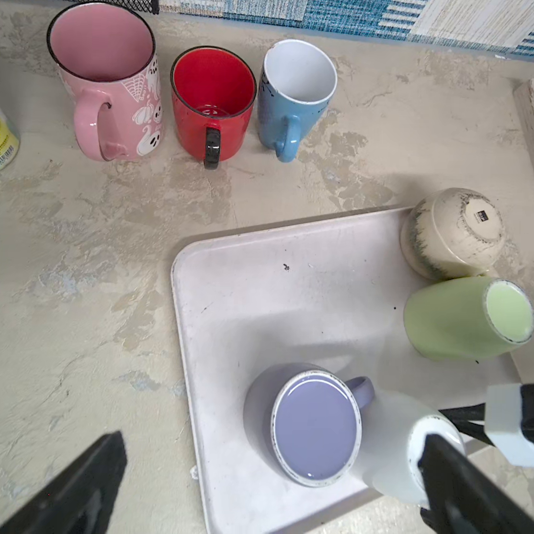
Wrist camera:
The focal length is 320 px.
To put the white mug at <398, 421> dead centre, is aiming the camera a bit more to the right the correct fix?
Yes

Of the white mug at <398, 421> or the red mug at <212, 80>, which would a right-moving sweep hit last?
The white mug

If the image were flipped vertically, which would be further left, the pink mug at <101, 38> or the green mug at <468, 317>?
The pink mug

Rotate the picture 270 degrees clockwise. Does the green mug at <468, 317> end up above or below the pink mug at <101, 38>?
Above

